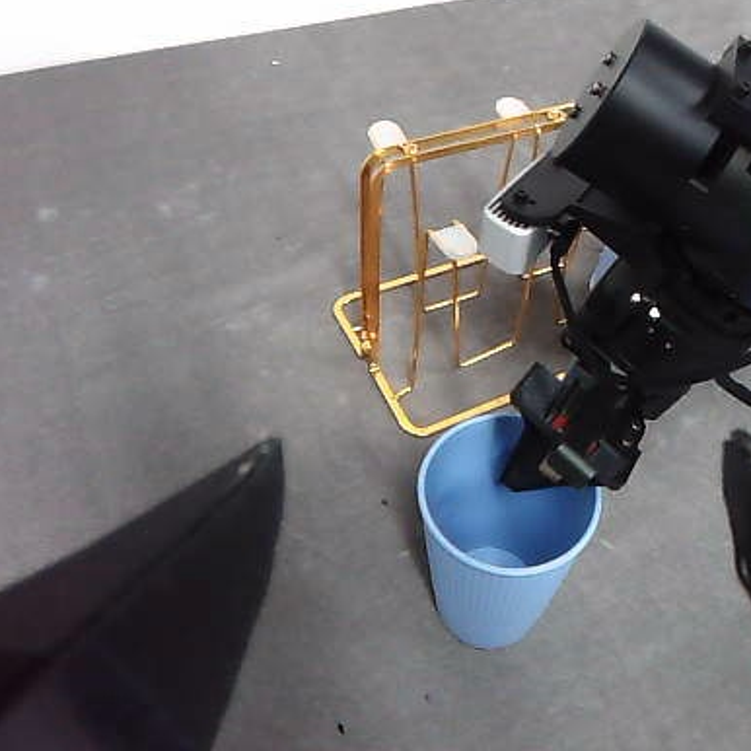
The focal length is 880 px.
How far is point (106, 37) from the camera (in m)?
0.784
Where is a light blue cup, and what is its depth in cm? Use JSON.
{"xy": [500, 545], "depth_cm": 47.7}
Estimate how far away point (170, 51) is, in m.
0.813
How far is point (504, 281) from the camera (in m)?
0.648
